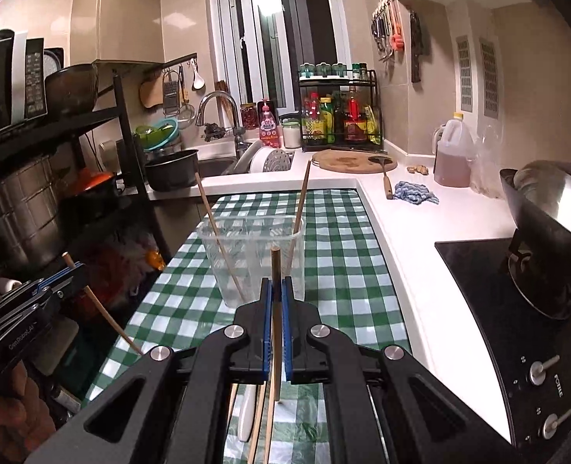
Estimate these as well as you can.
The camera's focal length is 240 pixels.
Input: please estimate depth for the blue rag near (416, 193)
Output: Roughly 55.8 centimetres.
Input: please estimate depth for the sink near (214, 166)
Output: Roughly 111.9 centimetres.
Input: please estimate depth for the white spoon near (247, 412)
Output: Roughly 22.7 centimetres.
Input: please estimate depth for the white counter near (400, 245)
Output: Roughly 41.6 centimetres.
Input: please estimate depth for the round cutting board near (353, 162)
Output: Roughly 83.8 centimetres.
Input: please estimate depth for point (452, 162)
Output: Roughly 60.4 centimetres.
